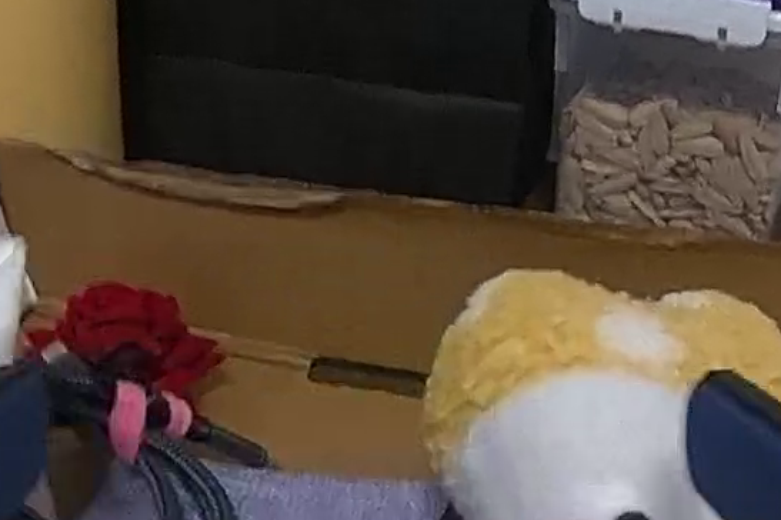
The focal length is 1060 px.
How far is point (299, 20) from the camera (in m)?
0.481
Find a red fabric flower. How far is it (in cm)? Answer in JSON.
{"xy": [133, 333], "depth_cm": 31.4}
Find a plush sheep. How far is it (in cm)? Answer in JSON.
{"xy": [561, 385], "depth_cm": 20.5}
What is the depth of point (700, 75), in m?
0.406
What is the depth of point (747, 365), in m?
0.229
